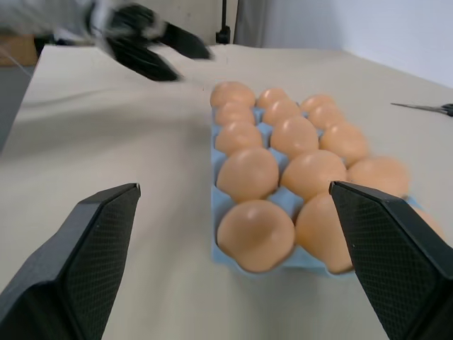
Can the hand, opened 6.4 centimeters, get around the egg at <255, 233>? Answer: Yes.
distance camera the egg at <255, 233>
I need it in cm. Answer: 14.7
